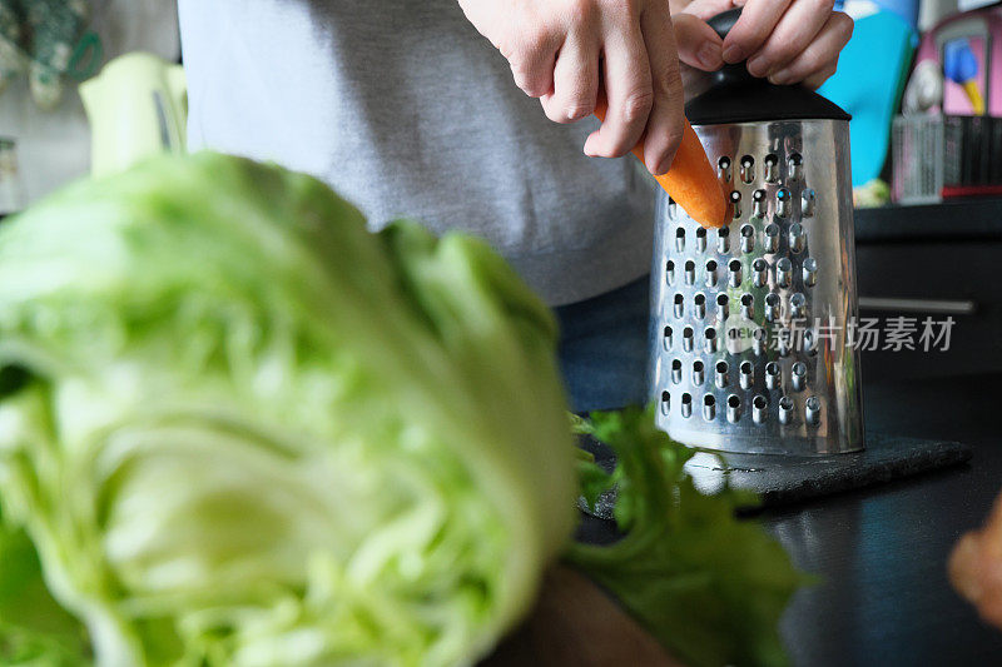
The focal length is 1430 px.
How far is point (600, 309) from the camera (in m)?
0.91
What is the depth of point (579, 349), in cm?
91.2
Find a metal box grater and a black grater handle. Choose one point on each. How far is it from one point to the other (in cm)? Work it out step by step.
Metal box grater: at (762, 278), depth: about 75.1 cm
Black grater handle: at (753, 93), depth: about 75.5 cm
Difference across the image: about 9.8 cm
Depth difference = 75.5 - 75.1 = 0.4 cm
Straight-line distance = sqrt(difference across the image^2 + depth difference^2) = sqrt(9.8^2 + 0.4^2) = 9.8 cm
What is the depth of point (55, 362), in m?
0.41
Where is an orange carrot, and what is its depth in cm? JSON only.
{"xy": [689, 178], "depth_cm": 71.8}
